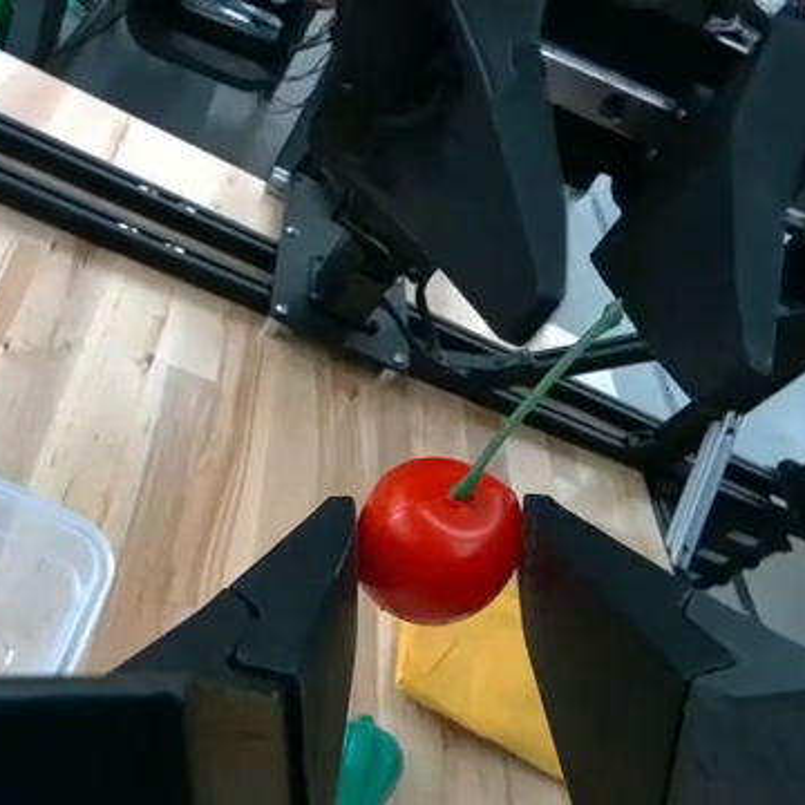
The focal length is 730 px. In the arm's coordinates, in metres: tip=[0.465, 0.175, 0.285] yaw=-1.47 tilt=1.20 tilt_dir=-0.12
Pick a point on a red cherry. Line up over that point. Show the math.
Red cherry: at (439, 544)
Going straight down, the gripper lands at: (449, 534)
Gap right in the image: about -0.007 m
Gap up in the image: about -0.009 m
Image right, in the arm's axes = (cos(yaw), sin(yaw)) = (cos(-1.47), sin(-1.47)) = (0.101, -0.995)
Image up, in the arm's axes = (-sin(yaw), cos(yaw)) = (0.995, 0.101)
Move = gap right * image right + gap up * image up = -0.007 * (0.101, -0.995) + (-0.009) * (0.995, 0.101) = (-0.010, 0.006) m
New position = tip + move = (0.465, 0.175) + (-0.010, 0.006) = (0.455, 0.181) m
Distance to move = sqrt((-0.010)^2 + 0.006^2) = 0.012 m
Lined up to begin with (within 0.02 m)? 0.012 < 0.02, so yes
